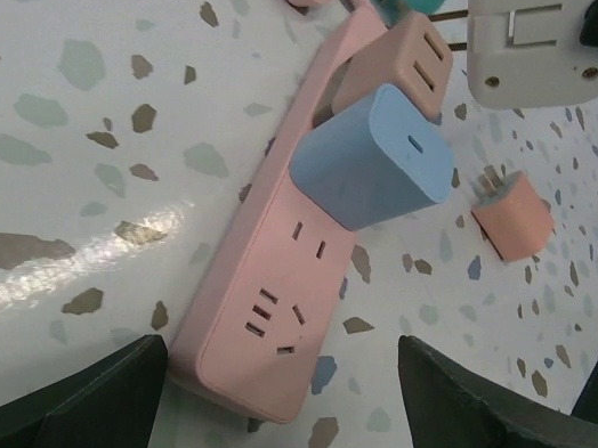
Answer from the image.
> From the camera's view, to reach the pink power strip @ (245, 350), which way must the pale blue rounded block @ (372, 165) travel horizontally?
left
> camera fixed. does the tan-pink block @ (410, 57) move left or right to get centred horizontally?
left
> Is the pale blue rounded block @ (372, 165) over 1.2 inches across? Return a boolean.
true
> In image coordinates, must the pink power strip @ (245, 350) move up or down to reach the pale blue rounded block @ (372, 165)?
up
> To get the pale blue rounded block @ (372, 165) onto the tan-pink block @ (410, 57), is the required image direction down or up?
up
